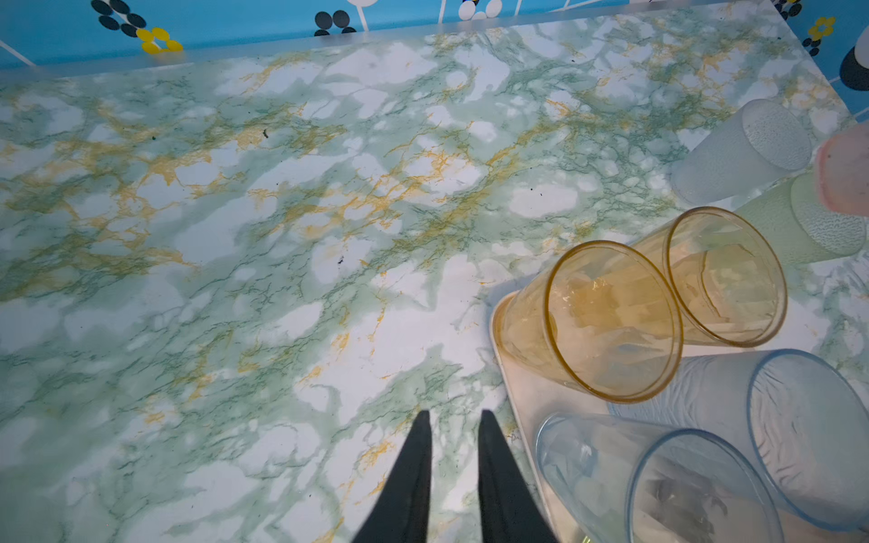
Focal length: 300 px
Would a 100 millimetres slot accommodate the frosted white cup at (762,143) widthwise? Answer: Yep
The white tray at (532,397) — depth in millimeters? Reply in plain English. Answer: 285 millimetres, roughly.
